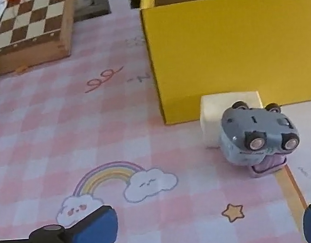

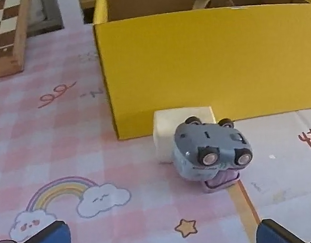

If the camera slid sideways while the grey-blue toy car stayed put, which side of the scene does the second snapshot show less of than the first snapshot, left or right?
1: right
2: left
2
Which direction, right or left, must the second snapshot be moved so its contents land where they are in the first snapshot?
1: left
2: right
2
